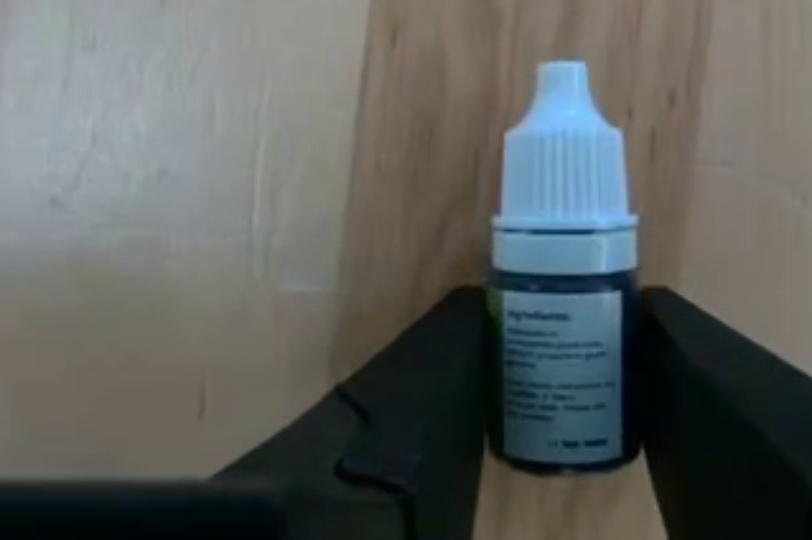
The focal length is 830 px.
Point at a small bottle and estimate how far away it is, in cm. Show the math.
Location: (566, 225)
Edge pixels: (563, 62), (563, 472)
Apparent size = 472 - 62 = 410 px
Actual size: about 4.6 cm
Depth = focal length * actual size / apparent size = 830 * 4.6 / 410 = 9.3 cm
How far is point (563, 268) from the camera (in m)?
0.090
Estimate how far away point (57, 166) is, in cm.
8.7
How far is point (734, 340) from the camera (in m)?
0.086
